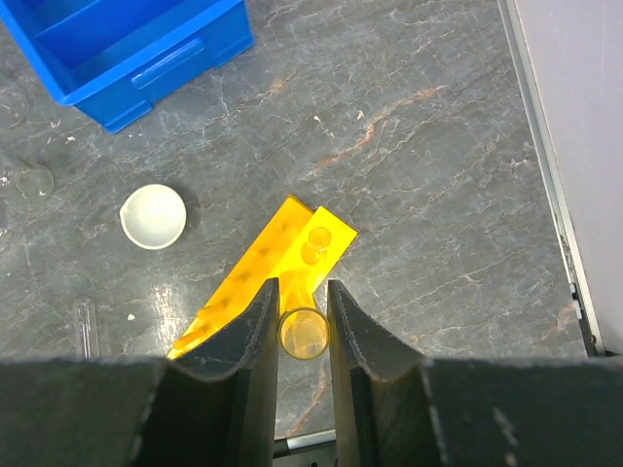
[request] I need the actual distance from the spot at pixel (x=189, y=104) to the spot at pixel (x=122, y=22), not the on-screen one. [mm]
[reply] 104 millimeters.
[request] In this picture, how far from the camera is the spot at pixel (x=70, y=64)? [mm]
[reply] 397 millimeters.
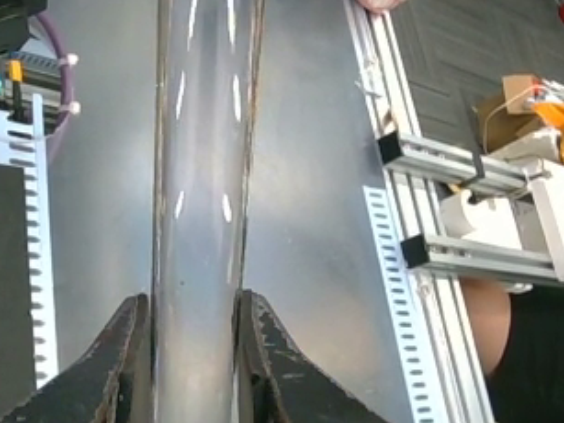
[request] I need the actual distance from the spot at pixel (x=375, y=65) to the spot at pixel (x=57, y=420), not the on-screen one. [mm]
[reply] 774 millimeters.
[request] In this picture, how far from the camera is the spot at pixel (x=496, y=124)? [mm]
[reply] 2735 millimeters.
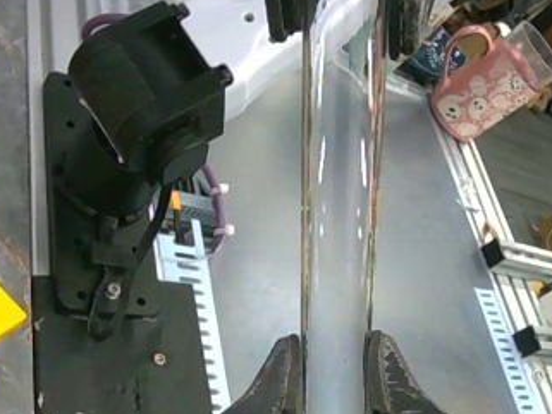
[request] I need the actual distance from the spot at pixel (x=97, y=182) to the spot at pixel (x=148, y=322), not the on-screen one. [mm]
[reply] 98 millimeters.
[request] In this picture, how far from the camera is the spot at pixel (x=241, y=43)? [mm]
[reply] 403 millimeters.
